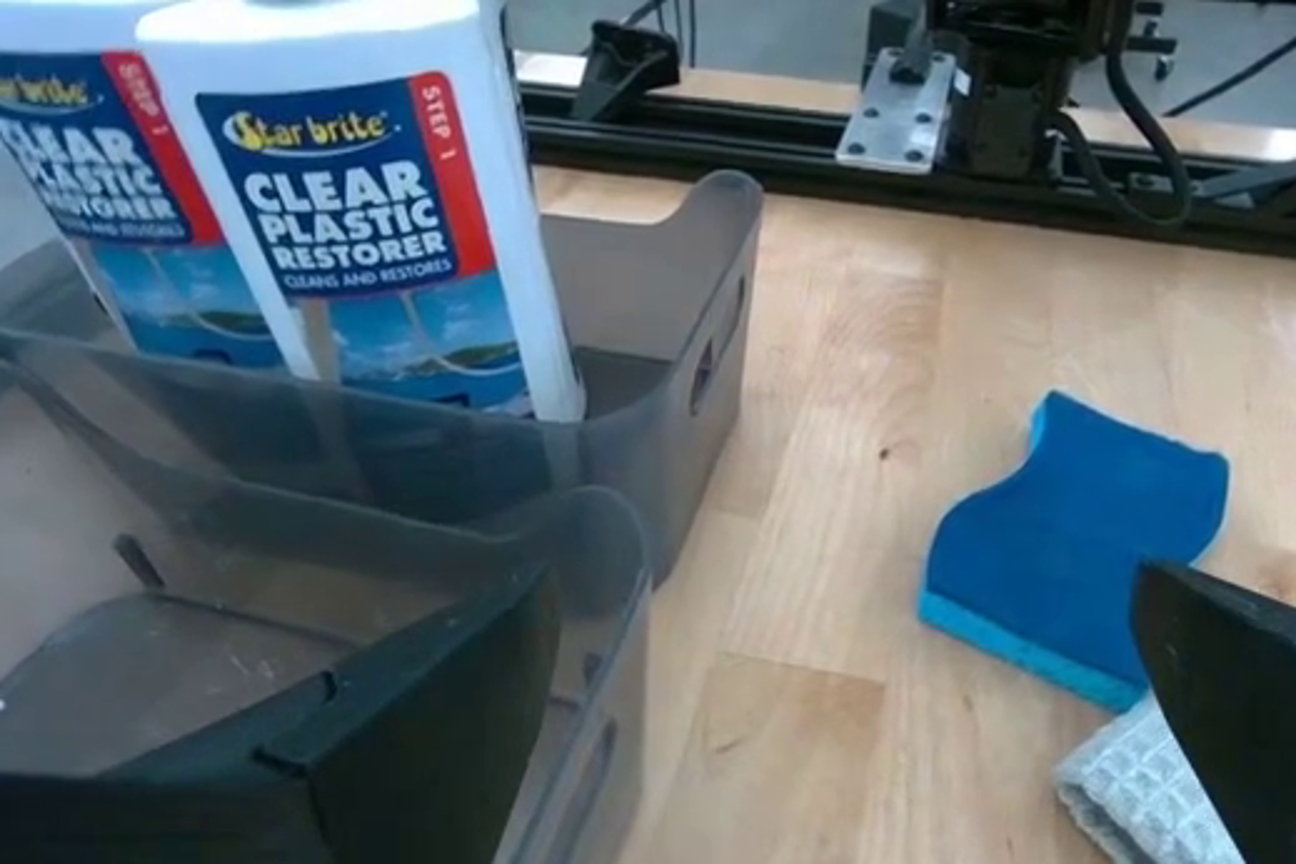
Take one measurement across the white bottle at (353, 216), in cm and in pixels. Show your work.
Real span ≈ 6.7 cm
Endpoints: (233, 244), (528, 177)
Span in the image = √((528 - 233)² + (244 - 177)²) = 303 px
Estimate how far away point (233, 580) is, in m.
0.241
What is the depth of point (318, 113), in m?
0.161
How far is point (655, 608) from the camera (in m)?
0.243
